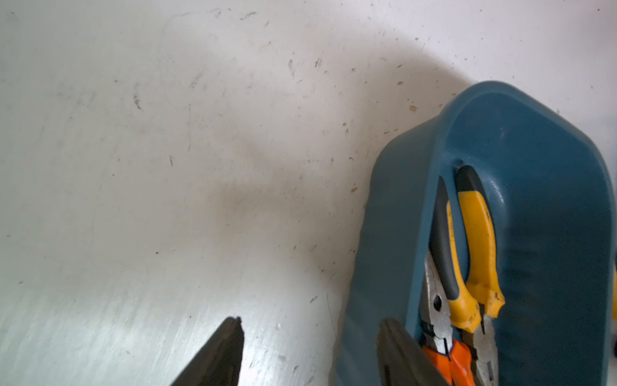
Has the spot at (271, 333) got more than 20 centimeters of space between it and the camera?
No.

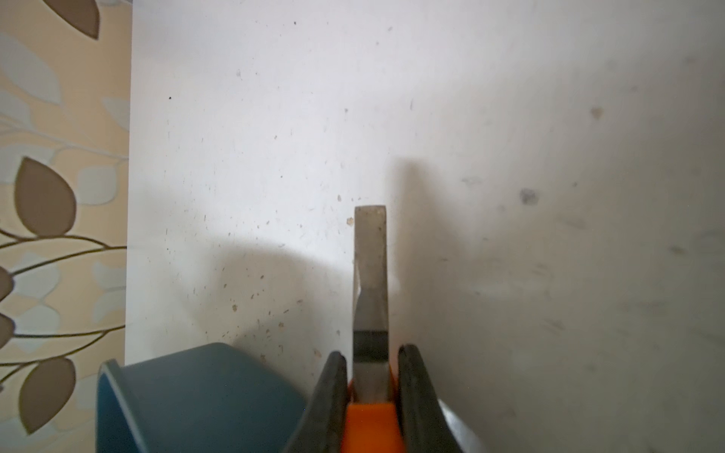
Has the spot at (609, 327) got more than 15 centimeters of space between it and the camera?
No.

